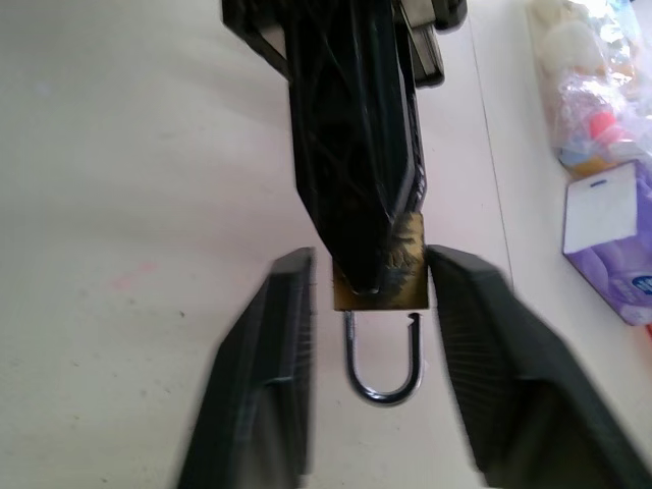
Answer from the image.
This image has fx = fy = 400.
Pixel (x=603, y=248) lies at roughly 314 mm from the camera.
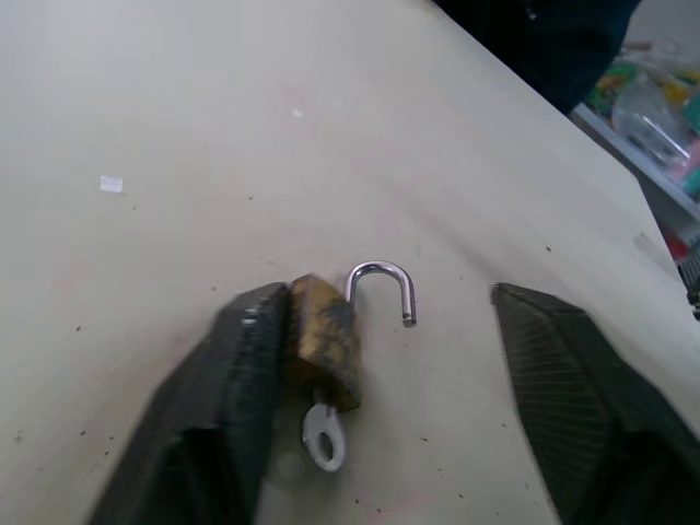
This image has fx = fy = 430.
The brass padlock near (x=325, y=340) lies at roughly 97 mm from the camera.
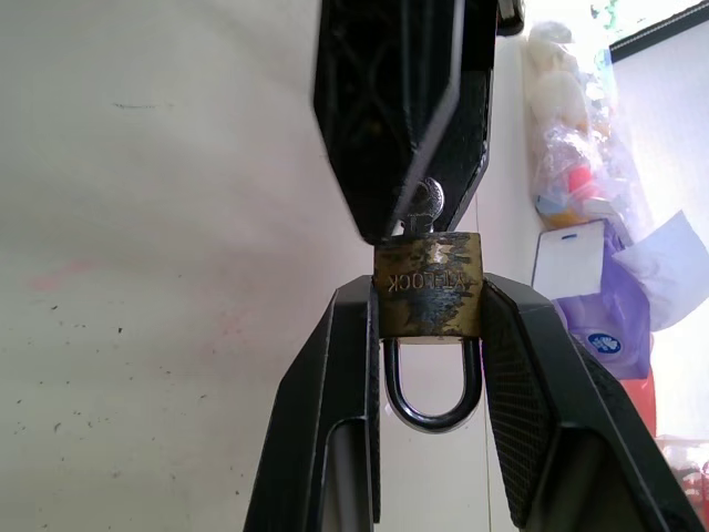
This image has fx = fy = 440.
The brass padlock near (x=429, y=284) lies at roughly 90 mm from the camera.
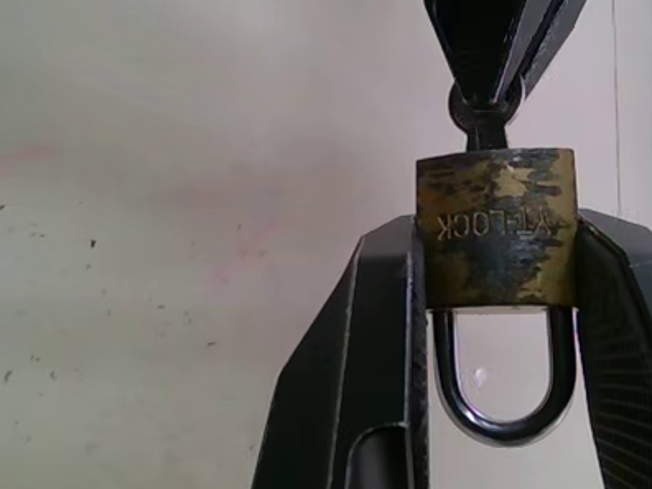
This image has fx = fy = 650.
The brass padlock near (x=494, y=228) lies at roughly 88 mm from the camera.
